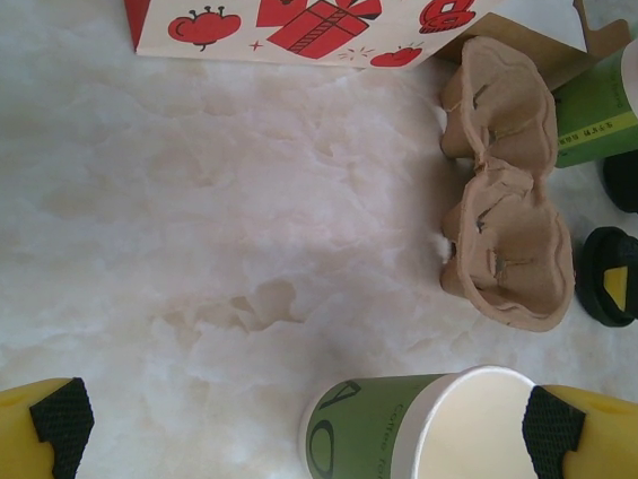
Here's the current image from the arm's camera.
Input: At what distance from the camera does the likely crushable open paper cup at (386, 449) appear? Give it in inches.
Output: Roughly 6.5 inches.
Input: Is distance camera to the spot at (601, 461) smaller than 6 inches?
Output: Yes.
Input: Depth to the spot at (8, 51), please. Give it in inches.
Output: Roughly 8.3 inches.
